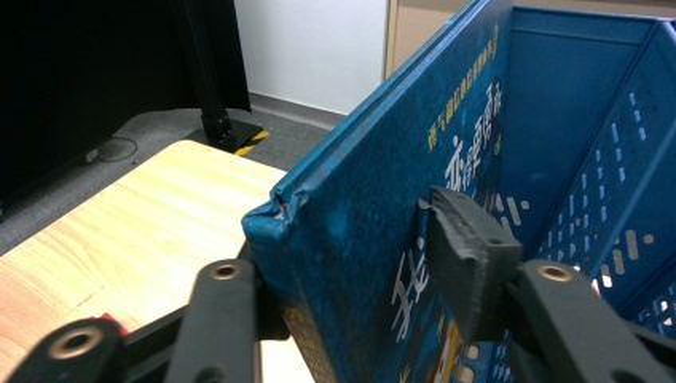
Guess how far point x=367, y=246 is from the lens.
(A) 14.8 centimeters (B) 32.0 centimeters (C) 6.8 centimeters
C
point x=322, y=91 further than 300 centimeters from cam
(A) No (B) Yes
A
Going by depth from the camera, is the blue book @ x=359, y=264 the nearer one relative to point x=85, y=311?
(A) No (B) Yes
B
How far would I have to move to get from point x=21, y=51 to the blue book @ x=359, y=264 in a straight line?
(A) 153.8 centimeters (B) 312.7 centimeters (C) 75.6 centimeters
A
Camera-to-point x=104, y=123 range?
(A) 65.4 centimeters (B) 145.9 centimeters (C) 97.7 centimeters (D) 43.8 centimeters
B
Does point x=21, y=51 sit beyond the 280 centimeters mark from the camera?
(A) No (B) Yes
A
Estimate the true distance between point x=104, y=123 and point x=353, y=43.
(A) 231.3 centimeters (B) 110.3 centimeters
B
